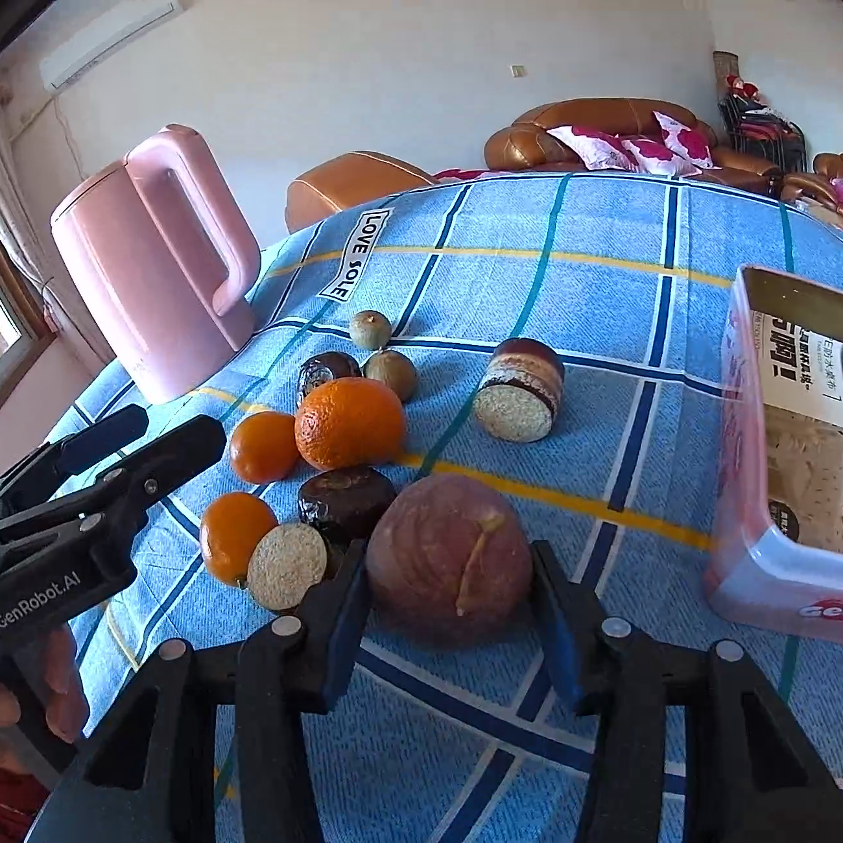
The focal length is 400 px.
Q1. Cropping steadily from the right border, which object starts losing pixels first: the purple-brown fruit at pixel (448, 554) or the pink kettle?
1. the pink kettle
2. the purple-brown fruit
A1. 2

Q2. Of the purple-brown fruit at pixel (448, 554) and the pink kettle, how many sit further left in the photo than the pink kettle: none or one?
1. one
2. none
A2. 2

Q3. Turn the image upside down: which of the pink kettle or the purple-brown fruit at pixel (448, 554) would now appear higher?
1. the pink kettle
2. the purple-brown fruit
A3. 2

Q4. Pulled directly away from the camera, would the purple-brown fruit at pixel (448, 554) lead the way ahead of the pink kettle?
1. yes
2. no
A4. 2

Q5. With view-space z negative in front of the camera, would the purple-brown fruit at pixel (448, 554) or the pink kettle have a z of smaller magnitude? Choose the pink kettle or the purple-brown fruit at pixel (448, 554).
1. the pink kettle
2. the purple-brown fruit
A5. 2

